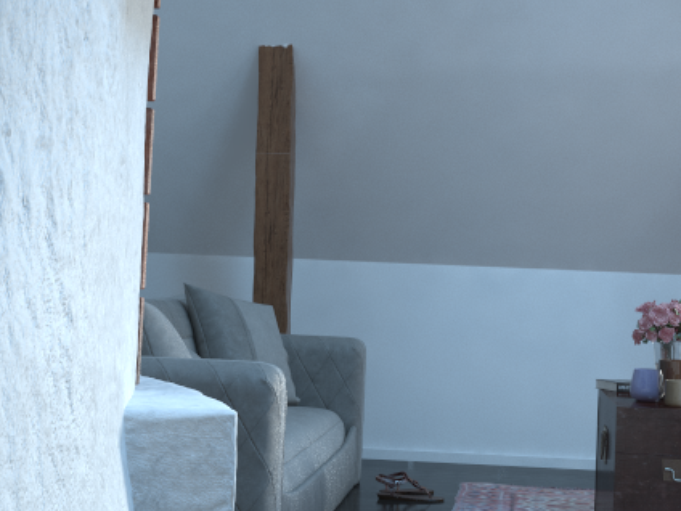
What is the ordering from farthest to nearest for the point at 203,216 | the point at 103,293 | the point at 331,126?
the point at 203,216
the point at 331,126
the point at 103,293

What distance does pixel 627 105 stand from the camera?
245 inches

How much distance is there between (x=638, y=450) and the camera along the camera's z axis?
4398mm

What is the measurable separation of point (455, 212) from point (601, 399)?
70.5 inches

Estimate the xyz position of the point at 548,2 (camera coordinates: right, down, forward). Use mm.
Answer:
(879, -1070, 5946)

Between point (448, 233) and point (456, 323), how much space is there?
1.48 ft

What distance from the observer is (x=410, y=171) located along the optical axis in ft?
21.6

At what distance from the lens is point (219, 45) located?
6285 millimetres

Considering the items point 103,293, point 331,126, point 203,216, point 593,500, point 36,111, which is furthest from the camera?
point 203,216

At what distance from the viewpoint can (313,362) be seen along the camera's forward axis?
5.94 metres

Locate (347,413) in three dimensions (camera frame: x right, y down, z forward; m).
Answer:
(0.03, 0.65, 5.93)

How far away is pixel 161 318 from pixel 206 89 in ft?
8.25

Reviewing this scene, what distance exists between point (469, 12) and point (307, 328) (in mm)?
1840

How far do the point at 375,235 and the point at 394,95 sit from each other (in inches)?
31.8

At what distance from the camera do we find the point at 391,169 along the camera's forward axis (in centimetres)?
660

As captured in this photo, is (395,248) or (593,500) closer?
(593,500)

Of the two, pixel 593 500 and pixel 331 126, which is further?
pixel 331 126

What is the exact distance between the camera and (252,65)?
6.33 meters

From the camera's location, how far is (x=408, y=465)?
6.74 m

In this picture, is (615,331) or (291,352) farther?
(615,331)

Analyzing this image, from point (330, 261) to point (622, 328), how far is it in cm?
145

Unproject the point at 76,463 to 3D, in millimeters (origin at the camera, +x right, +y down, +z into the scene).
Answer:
(-272, 214, 1504)

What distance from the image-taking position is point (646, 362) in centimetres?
680
